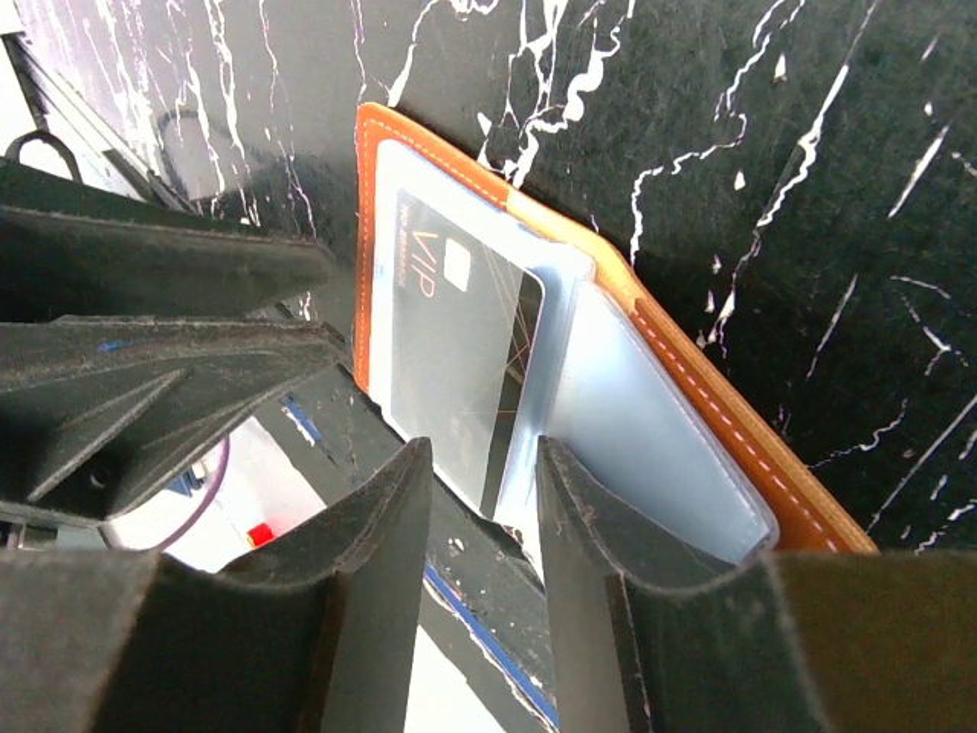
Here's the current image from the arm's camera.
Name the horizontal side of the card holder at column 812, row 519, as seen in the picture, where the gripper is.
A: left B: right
A

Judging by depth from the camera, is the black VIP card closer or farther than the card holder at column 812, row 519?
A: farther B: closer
A

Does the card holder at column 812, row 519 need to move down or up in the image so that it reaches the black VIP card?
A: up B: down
A

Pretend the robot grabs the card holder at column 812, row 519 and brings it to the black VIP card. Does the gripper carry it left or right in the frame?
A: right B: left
B

